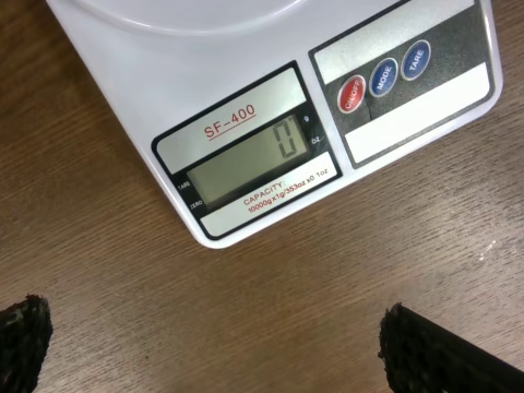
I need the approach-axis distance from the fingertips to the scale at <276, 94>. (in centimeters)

7.8 cm

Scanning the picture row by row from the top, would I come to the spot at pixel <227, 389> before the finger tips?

No

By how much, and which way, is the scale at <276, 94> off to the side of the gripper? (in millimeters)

Right 23 mm

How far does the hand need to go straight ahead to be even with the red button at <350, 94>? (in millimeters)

82 mm

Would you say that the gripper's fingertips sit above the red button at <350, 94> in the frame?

No

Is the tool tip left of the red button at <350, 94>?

Yes

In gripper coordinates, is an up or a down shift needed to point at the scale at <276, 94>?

Up

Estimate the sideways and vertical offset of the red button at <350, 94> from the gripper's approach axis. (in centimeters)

Right 5.5 cm, up 4.6 cm

